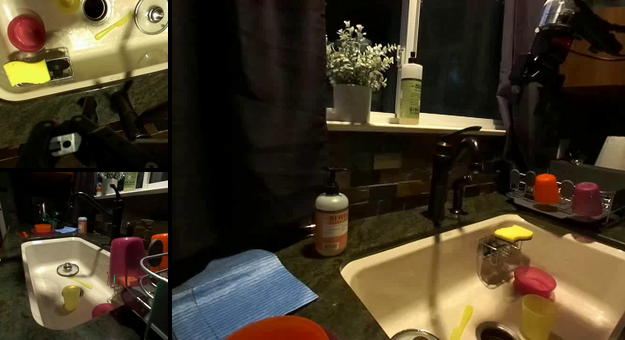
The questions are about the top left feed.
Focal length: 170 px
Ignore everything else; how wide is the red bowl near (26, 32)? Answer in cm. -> 13.0 cm
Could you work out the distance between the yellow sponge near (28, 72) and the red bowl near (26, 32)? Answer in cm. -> 16.0 cm
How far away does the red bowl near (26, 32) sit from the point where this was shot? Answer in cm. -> 58.1 cm
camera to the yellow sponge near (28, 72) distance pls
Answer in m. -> 0.513 m
